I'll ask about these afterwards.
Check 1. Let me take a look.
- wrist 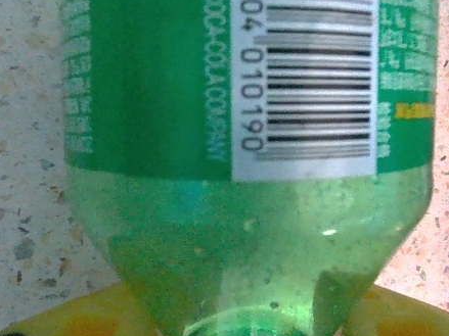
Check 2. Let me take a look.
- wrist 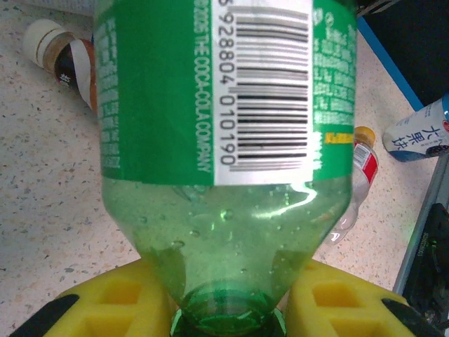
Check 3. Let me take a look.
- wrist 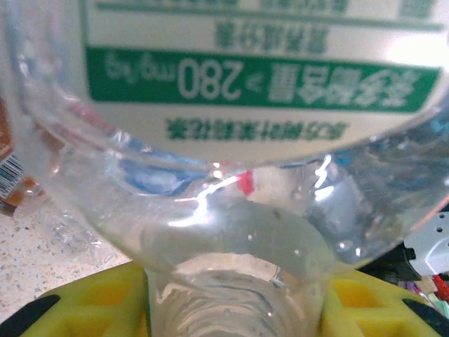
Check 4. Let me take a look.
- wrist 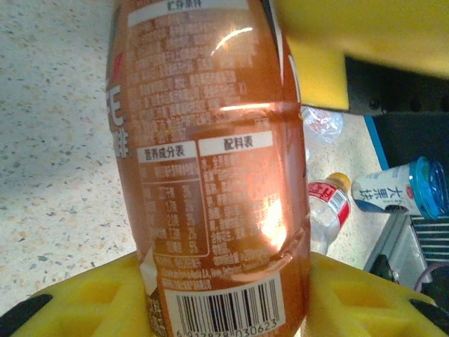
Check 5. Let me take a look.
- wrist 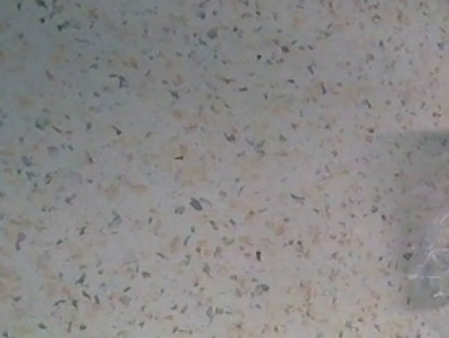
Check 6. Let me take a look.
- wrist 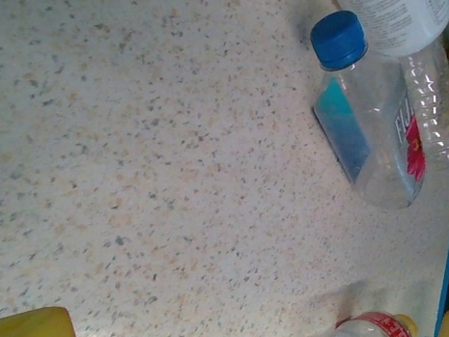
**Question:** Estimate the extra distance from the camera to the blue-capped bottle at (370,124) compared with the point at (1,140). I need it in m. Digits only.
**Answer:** 0.101

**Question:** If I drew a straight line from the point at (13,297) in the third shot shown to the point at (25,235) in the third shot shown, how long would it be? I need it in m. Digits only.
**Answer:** 0.042

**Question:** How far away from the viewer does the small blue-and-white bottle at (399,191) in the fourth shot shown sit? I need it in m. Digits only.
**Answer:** 0.389

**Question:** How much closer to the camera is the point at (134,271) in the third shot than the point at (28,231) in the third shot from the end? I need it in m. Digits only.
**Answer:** 0.087

